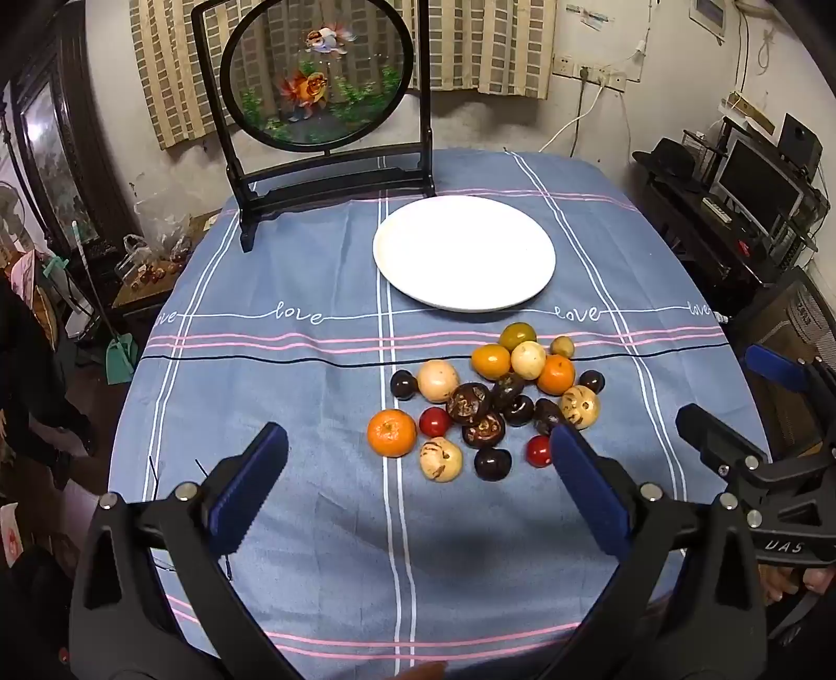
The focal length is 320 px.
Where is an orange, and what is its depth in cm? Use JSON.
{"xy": [390, 433], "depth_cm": 27.7}
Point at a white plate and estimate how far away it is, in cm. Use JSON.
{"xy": [457, 253], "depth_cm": 46.0}
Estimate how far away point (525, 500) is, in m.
0.258
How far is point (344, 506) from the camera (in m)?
0.262
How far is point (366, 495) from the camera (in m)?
0.270
